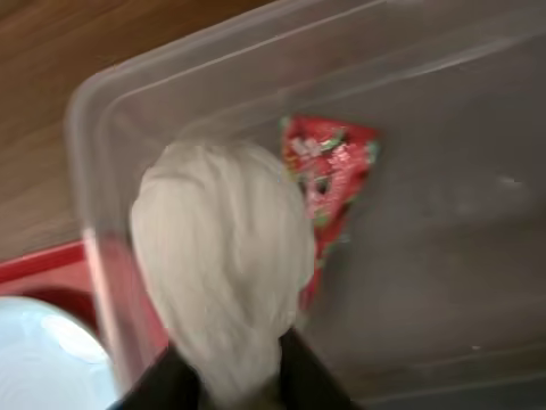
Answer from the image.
The move that takes the tool tip to the crumpled white napkin near 220,262, in its own frame, is 0 centimetres left, 3 centimetres up and 1 centimetre back.
